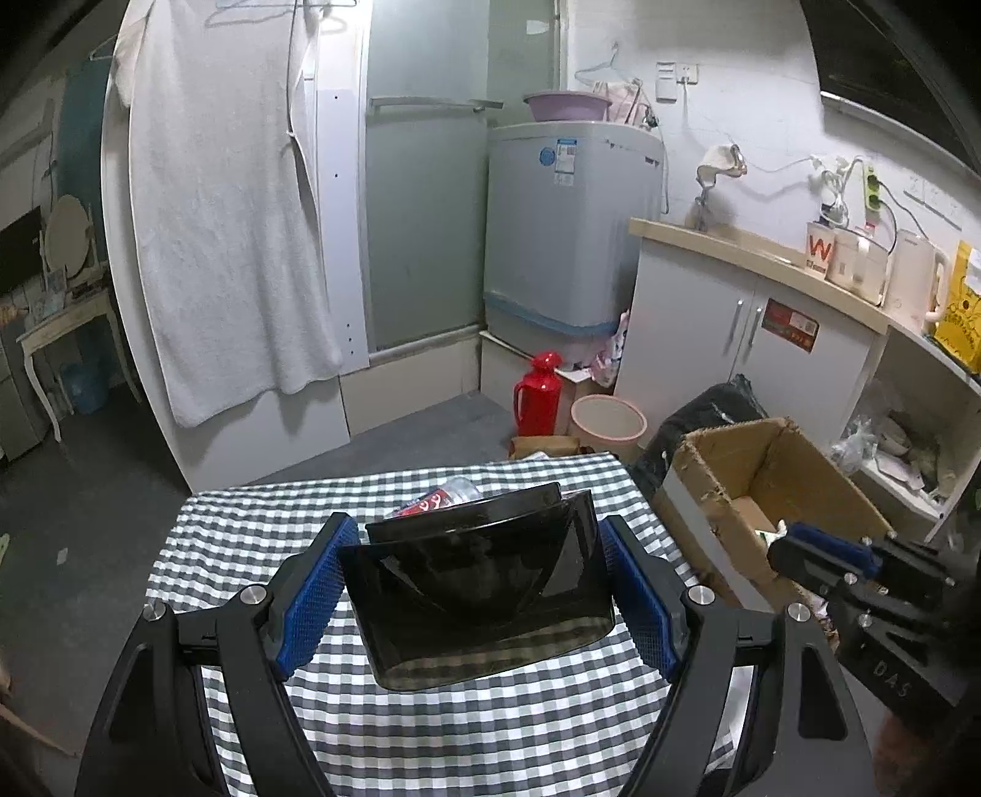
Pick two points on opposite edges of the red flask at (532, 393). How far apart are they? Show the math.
Real size ≈ 13.9 cm
Edge pixels: (514, 393), (560, 394)
Size in the image = √((560 − 514)² + (394 − 393)²) = 46 px
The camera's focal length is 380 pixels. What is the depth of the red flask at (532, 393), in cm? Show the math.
Depth = focal length × real size ÷ size in the image = 380 × 13.9 ÷ 46 = 114.8 cm
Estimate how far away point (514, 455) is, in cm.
91.1
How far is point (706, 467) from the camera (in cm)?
31.7
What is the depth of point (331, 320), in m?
1.092
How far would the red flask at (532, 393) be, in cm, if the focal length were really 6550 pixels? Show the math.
Depth = focal length × real size ÷ size in the image = 6550 × 13.9 ÷ 46 = 1979.2 cm
